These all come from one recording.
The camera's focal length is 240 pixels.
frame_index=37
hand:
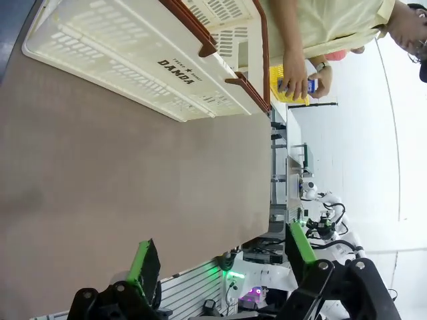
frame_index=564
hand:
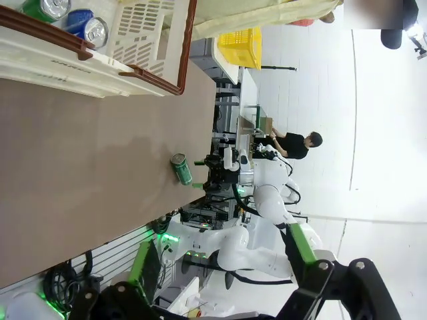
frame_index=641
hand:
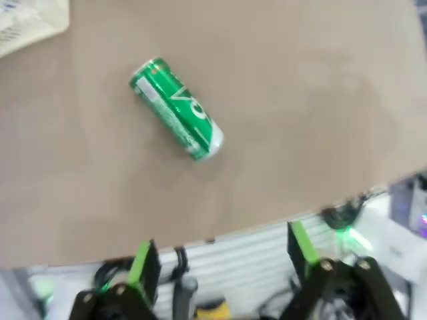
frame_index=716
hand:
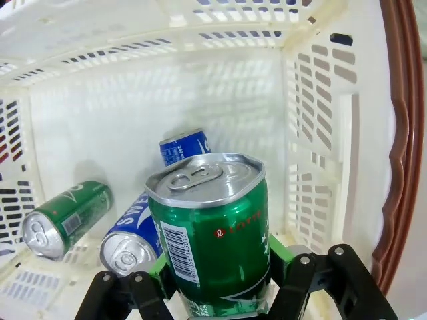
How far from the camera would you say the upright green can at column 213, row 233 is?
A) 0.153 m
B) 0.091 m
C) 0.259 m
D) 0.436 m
B) 0.091 m
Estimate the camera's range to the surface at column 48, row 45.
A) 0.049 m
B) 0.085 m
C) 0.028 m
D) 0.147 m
D) 0.147 m
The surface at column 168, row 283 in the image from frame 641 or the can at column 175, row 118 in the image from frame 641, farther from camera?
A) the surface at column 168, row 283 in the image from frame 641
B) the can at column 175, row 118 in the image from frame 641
A) the surface at column 168, row 283 in the image from frame 641
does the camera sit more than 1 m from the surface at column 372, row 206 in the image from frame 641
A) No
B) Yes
A) No
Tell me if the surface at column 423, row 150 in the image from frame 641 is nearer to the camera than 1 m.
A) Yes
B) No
A) Yes
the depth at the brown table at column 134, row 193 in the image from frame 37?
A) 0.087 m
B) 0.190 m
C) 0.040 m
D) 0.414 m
D) 0.414 m
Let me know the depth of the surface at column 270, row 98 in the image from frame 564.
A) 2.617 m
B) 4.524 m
B) 4.524 m
